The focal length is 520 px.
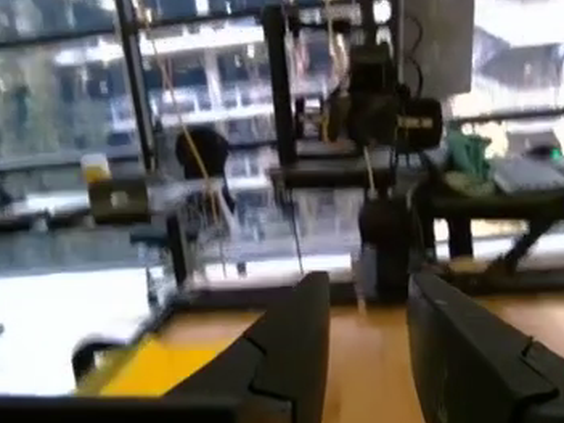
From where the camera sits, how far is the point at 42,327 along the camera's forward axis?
3200 mm

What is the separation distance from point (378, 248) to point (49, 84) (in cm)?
343.9

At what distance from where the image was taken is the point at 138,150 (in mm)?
3648

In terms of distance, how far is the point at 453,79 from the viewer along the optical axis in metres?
1.360

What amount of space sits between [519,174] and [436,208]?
0.240 m

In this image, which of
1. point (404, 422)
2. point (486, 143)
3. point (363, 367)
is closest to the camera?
point (404, 422)

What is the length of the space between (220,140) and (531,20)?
2101 mm

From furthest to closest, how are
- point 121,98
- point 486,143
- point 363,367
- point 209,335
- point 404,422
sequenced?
1. point 121,98
2. point 486,143
3. point 209,335
4. point 363,367
5. point 404,422

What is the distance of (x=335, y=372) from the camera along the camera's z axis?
62.7cm

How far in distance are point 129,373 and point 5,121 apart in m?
3.798

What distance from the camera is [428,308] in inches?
3.41

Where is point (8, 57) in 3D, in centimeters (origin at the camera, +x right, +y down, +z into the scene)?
(-184.3, -104.6, 364.9)

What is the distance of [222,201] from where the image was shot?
3485 mm

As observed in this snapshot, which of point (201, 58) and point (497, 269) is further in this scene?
point (201, 58)

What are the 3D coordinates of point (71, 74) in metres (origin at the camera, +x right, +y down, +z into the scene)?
(-1.413, -0.923, 3.611)

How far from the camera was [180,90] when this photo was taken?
3.509 m

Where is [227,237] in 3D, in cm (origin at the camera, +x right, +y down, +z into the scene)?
(-35.7, 17.2, 352.5)

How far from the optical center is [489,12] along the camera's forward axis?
3.103 metres

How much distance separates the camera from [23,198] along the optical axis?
9.028 ft

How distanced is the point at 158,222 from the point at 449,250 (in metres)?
1.363

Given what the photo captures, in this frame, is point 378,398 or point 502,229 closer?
point 378,398

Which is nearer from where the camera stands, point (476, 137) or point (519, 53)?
point (476, 137)

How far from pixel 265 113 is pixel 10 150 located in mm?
1824
